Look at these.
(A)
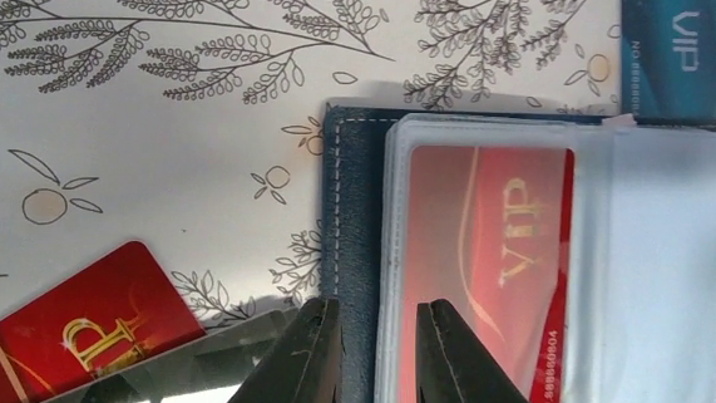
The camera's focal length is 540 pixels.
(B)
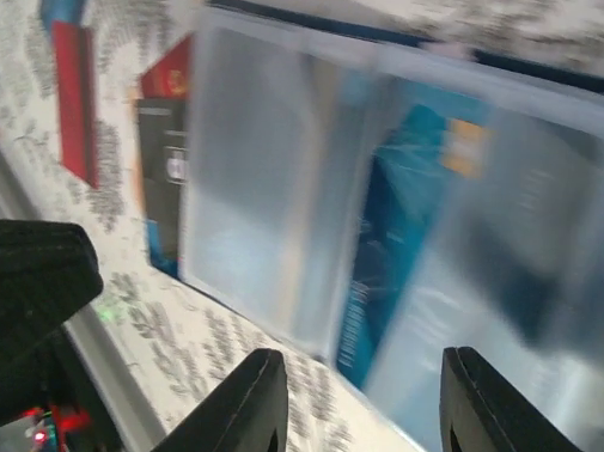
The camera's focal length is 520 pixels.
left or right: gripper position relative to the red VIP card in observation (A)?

left

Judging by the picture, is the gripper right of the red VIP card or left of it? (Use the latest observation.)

right

